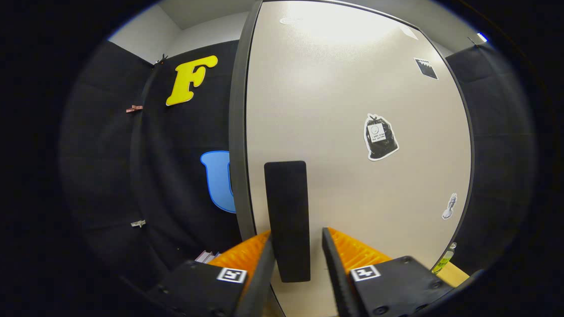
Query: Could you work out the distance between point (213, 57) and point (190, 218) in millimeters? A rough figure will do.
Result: Approx. 918 mm.
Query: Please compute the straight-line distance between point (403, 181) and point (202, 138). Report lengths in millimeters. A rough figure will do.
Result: Approx. 704 mm.
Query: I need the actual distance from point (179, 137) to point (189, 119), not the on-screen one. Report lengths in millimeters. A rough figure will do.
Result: Approx. 104 mm.
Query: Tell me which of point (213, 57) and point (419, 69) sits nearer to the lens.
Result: Point (419, 69).
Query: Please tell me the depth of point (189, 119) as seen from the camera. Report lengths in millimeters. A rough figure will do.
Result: Approx. 645 mm.
